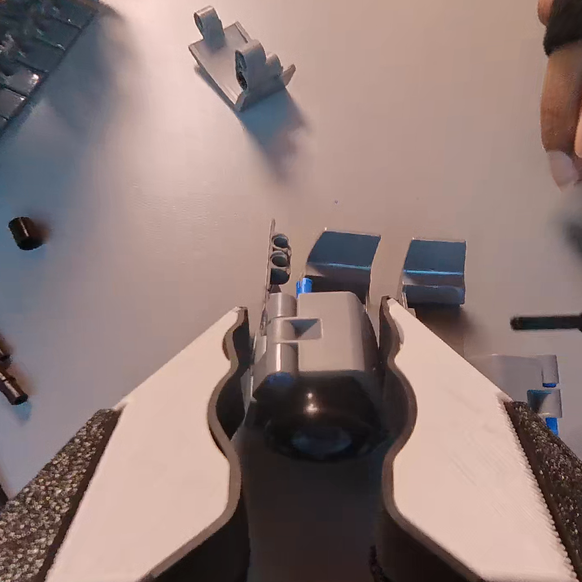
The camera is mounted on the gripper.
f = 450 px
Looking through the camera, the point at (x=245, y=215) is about 0.177 meters away.
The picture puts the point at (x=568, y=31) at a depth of 0.147 meters.
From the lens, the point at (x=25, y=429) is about 0.142 meters away.
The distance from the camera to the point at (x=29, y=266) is 0.165 meters.
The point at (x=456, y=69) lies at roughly 0.211 meters from the camera.
